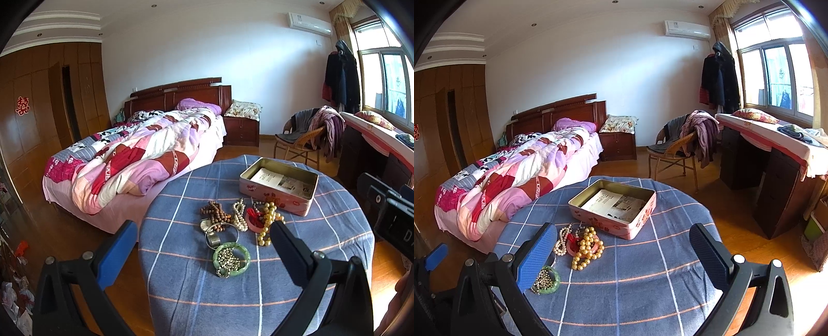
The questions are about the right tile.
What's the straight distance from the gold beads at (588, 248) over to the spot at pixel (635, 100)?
243.7 cm

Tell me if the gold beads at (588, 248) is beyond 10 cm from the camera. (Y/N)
Y

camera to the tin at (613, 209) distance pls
44.0 cm

